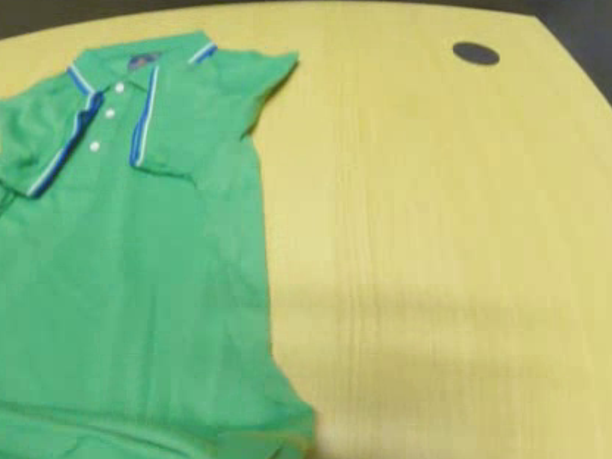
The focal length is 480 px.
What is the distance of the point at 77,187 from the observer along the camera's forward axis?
1.163 ft

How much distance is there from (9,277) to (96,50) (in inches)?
14.58

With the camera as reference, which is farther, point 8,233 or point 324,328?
point 8,233

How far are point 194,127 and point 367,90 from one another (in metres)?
0.170

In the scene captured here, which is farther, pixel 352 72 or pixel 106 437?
pixel 352 72

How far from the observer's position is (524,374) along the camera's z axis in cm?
25.6

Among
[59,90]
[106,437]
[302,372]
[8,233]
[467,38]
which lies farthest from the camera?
[467,38]

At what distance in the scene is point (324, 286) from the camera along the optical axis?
0.298 meters

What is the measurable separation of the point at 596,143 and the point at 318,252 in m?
0.316

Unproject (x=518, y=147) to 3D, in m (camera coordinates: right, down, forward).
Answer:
(0.191, -0.084, 0.386)

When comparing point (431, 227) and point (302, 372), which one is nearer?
point (302, 372)

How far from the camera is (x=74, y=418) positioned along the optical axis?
0.223 meters

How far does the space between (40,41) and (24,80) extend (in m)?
0.125

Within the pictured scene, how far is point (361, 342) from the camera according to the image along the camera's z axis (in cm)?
27.2

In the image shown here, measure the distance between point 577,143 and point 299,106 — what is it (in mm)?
271

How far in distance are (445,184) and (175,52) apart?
345 mm

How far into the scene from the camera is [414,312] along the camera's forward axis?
0.935ft

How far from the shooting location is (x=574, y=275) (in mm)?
301

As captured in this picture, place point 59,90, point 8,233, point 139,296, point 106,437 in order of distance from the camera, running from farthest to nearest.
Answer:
point 59,90 > point 8,233 > point 139,296 > point 106,437

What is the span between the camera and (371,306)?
0.288m

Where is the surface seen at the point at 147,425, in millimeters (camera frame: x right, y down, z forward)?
(-83, 120, 223)

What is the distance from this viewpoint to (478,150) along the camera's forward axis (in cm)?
38.2

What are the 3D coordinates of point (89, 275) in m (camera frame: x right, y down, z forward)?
(-0.149, 0.035, 0.299)
